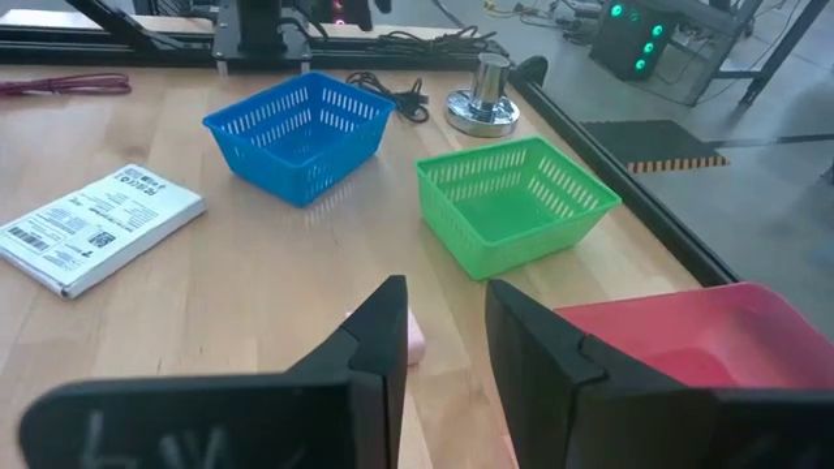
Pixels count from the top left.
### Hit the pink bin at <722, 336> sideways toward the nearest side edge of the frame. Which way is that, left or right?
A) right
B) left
A

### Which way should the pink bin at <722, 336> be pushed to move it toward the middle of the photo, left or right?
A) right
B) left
B

